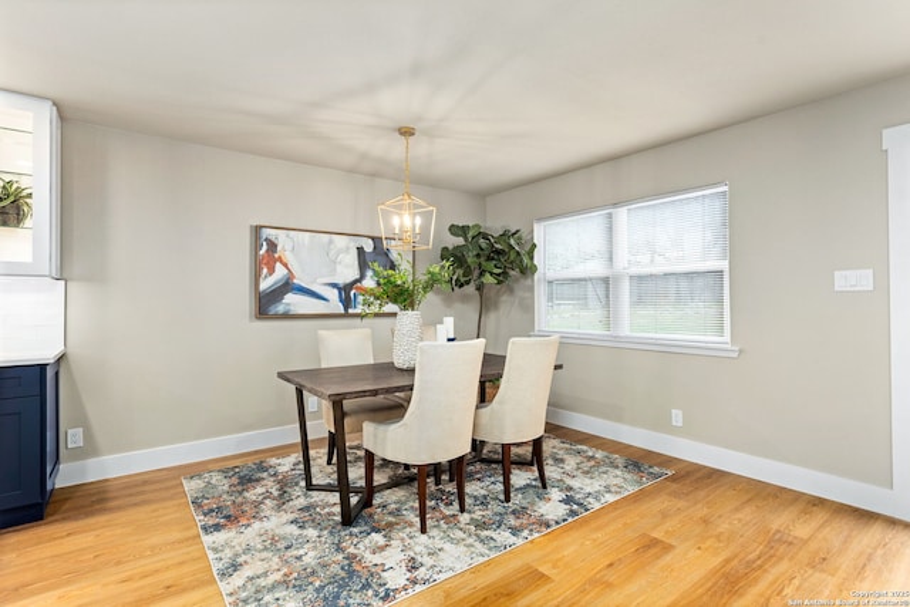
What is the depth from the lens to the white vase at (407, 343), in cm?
293.9
